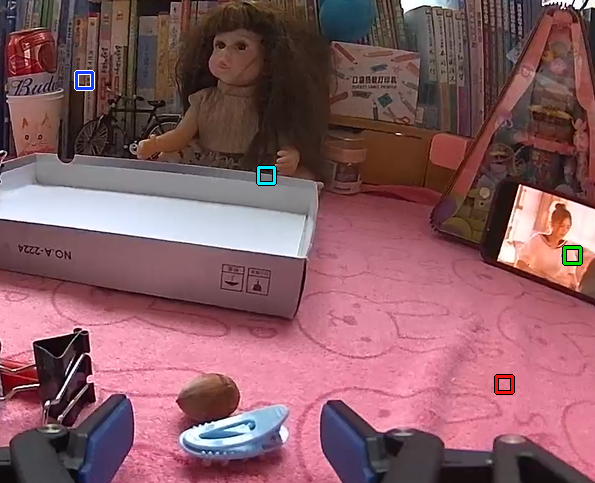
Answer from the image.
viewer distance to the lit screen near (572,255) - 15 in
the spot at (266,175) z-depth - 19 in
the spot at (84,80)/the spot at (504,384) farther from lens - the spot at (84,80)
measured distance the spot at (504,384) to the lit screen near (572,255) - 8 in
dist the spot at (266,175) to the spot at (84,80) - 14 in
